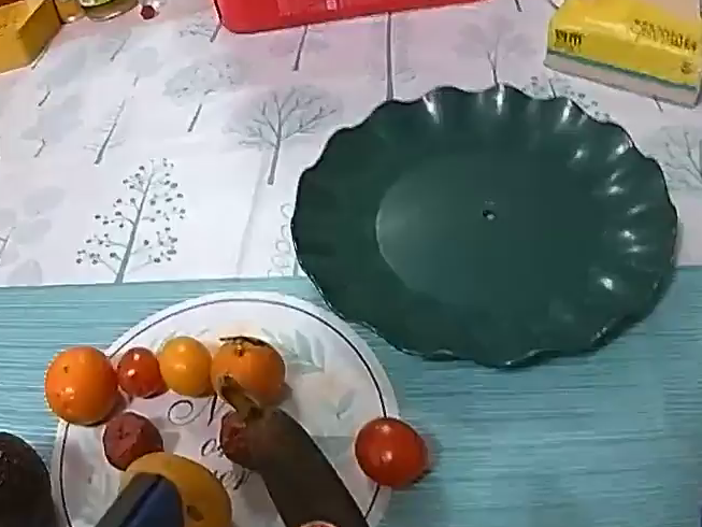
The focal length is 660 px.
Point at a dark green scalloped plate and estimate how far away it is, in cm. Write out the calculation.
Pixel: (496, 228)
Edge pixels: (296, 197), (675, 250)
Size in the image = √((675 - 296)² + (250 - 197)²) = 383 px
Physical size ≈ 23.9 cm
Depth = focal length · physical size / size in the image = 660 · 23.9 / 383 = 41.2 cm
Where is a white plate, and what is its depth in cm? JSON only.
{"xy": [341, 388], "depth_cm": 35.2}
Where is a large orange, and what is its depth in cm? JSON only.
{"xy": [77, 379], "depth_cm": 32.0}
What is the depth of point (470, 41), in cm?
57.4
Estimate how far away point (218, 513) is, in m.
0.280
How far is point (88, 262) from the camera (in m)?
0.419
